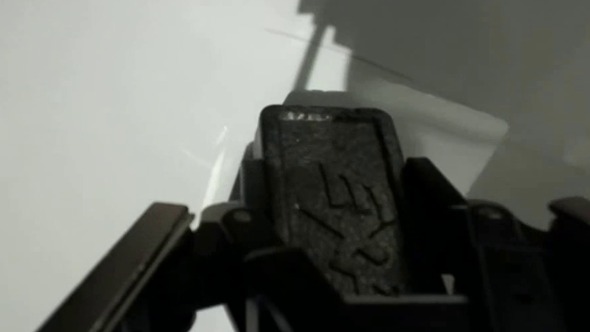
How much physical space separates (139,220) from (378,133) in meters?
0.090

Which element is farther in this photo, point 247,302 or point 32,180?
point 32,180

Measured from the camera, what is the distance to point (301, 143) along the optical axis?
6.49 inches

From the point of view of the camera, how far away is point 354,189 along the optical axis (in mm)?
156

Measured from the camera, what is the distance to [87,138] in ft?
1.067

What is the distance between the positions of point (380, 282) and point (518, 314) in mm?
55

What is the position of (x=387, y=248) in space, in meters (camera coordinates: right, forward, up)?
(0.026, 0.146, -0.024)

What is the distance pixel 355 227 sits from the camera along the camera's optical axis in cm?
14.8

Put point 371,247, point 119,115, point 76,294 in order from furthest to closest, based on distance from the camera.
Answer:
1. point 119,115
2. point 371,247
3. point 76,294

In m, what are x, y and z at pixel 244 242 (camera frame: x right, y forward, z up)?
(-0.012, 0.111, -0.017)

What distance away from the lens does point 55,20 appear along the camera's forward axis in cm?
32.3

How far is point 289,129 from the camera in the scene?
0.168 metres

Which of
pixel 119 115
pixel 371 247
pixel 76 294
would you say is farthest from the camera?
pixel 119 115

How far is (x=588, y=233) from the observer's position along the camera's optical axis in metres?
0.121

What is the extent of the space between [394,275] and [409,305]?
4.5cm

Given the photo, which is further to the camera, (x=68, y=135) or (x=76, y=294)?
(x=68, y=135)

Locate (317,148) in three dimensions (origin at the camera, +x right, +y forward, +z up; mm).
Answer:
(7, 165, 6)

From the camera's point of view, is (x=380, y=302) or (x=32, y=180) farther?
(x=32, y=180)

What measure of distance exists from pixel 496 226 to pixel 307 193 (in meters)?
0.053

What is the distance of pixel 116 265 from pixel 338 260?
2.52 inches

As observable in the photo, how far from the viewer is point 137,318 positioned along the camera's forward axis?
0.092 metres

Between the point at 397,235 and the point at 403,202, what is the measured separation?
1.2 cm

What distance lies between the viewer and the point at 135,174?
0.326 m
